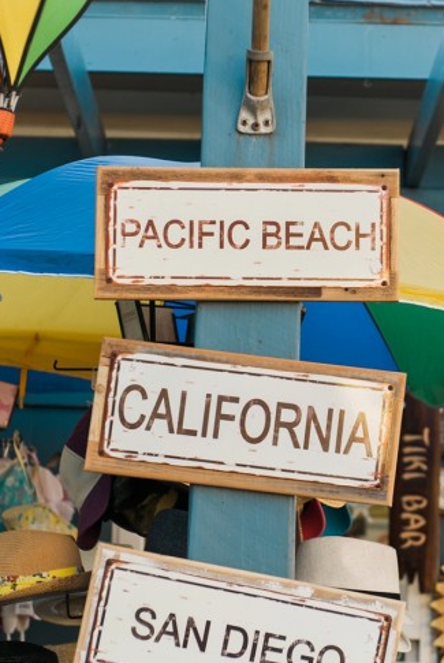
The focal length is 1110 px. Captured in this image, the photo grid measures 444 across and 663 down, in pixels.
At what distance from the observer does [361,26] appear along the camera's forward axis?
5.02 meters

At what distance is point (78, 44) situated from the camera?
4.89 metres

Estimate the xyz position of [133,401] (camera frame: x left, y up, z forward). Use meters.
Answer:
(0.15, -0.12, 1.88)

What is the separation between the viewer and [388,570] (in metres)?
2.55

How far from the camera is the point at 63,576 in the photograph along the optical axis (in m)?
2.84

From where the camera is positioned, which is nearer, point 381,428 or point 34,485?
point 381,428

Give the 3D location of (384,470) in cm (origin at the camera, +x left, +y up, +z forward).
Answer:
(-27, -23, 183)

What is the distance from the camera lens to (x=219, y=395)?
6.15 ft

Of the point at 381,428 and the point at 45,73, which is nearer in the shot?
the point at 381,428

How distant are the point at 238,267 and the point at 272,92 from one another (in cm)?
36

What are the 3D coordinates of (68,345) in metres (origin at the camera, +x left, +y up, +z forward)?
(0.57, -0.05, 4.15)

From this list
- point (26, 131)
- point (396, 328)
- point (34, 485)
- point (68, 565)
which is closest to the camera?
point (68, 565)

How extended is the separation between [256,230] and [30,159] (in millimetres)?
3629

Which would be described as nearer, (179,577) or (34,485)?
(179,577)

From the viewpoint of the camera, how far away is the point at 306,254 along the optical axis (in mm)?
1894

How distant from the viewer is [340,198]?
1.89 meters

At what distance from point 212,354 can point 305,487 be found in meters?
0.27

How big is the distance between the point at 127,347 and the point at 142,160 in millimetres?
749

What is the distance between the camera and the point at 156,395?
1882 millimetres

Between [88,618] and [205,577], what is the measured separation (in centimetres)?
20

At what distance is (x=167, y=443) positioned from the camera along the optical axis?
187 centimetres

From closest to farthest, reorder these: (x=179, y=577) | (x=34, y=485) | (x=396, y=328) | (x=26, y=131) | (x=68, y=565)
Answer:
(x=179, y=577) < (x=68, y=565) < (x=396, y=328) < (x=34, y=485) < (x=26, y=131)

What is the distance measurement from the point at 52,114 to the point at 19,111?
0.16 metres
